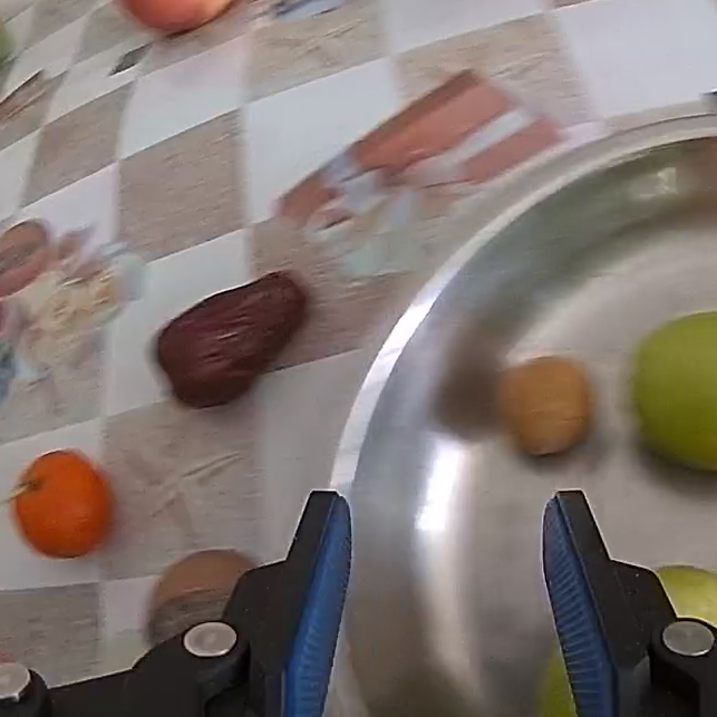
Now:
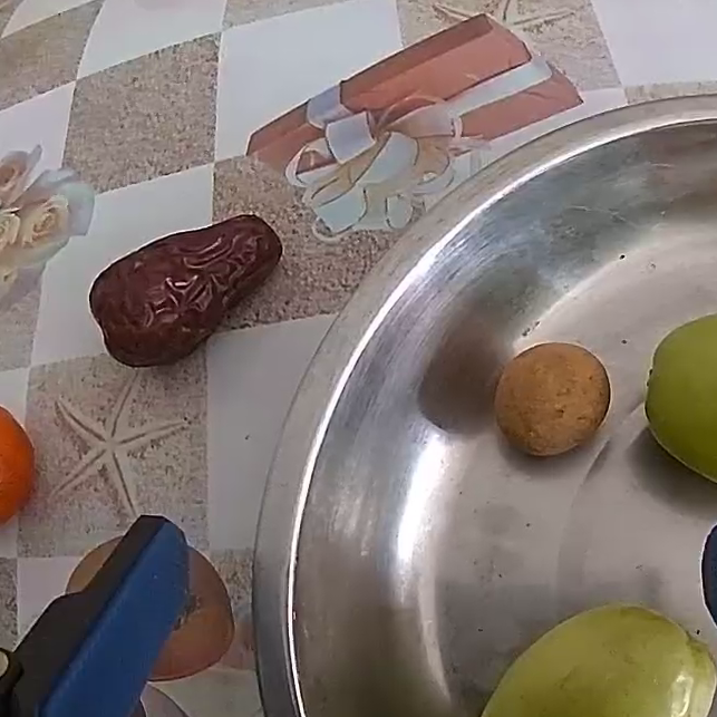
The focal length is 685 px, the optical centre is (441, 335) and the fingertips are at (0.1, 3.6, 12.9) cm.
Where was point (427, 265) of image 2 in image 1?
[430, 300]
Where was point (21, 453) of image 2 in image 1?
[100, 490]
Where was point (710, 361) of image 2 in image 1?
[670, 360]
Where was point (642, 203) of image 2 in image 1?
[622, 223]
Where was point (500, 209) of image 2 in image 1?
[491, 245]
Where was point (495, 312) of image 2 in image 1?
[496, 334]
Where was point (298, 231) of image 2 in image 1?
[325, 280]
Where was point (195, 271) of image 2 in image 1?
[238, 323]
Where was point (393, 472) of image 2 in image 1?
[415, 480]
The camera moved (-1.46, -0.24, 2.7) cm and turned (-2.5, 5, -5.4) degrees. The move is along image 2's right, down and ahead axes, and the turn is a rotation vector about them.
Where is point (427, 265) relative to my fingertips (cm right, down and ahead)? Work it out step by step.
In image 1: (430, 300)
Lens distortion: small
Without the rotation = (430, 300) rotated by (2.5, -5, 5.4) degrees = (375, 266)
Shift in x = 375 - 427 = -52 px
Pixels from centre = 375 - 441 = -66 px
Depth = (focal length · move right - pixels from centre · move ahead) / shift = (685 · (-1.46) - (-66) · 2.7) / (-52) = (-1000.1 - (-178.2)) / (-52) = -821.9 / (-52) = 15.8 cm
Right of the camera = (x - centre x) · depth / focal length = (427 - 441) · 15.8 / 685 = -0.3 cm
Down from the camera = (y - centre y) · depth / focal length = (265 - 335) · 15.8 / 685 = -1.6 cm
Offset = (right, down, depth) - fingertips = (-0.3, -1.6, 15.8) - (0.1, 3.6, 12.9) = (-0.4, -5.2, 2.9) cm
Would closing now pinch that exact spot? no
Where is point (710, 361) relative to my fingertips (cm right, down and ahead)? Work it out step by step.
In image 1: (670, 360)
Lens distortion: noticeable, but triangulation still works here
Without the rotation = (670, 360) rotated by (2.5, -5, 5.4) degrees = (603, 348)
Shift in x = 603 - 710 = -107 px
Pixels from centre = 603 - 441 = 162 px
Depth = (focal length · move right - pixels from centre · move ahead) / shift = (685 · (-1.46) - 162 · 2.7) / (-107) = (-1000.1 - 437.4) / (-107) = -1437.5 / (-107) = 13.4 cm
Right of the camera ≈ 5.6 cm
Down from the camera ≈ 0.5 cm
Offset = (right, down, depth) - fingertips = (5.6, 0.5, 13.4) - (0.1, 3.6, 12.9) = (5.5, -3.1, 0.5) cm
Would closing now pinch that exact spot? no
